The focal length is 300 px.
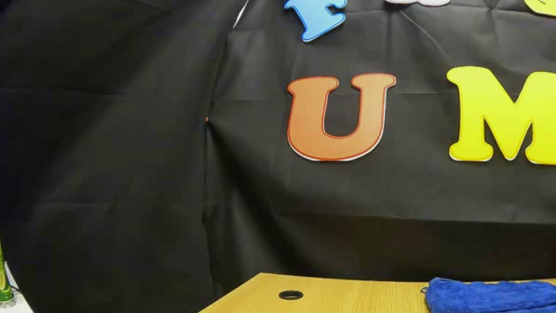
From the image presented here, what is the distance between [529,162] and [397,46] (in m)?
0.543

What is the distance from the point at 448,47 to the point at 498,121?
0.981 ft

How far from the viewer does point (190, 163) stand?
0.882m

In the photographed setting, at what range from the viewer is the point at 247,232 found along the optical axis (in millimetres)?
865

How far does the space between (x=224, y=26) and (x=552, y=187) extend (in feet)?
4.013

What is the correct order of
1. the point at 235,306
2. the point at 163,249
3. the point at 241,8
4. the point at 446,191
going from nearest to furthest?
the point at 235,306
the point at 446,191
the point at 163,249
the point at 241,8

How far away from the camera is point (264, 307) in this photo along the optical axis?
1.610ft

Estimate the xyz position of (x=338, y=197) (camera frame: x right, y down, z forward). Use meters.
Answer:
(0.152, 0.116, 0.734)

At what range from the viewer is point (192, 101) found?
92.0 centimetres

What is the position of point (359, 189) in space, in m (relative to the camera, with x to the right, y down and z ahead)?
(0.203, 0.092, 0.716)

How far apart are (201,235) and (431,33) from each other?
3.163ft

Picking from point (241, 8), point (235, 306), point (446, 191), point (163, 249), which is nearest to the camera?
point (235, 306)

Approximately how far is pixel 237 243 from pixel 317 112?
0.495m

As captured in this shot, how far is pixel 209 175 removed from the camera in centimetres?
91.7

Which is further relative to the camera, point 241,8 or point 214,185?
point 241,8

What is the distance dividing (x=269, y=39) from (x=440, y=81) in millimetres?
604

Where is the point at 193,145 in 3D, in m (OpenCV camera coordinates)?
(-0.264, -0.047, 0.902)

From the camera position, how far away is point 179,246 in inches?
31.06

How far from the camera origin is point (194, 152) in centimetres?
90.0

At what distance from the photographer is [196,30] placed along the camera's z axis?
37.51 inches

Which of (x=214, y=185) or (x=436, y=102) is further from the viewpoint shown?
(x=214, y=185)

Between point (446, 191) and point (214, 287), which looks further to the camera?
point (214, 287)

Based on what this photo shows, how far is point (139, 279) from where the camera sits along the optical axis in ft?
2.188
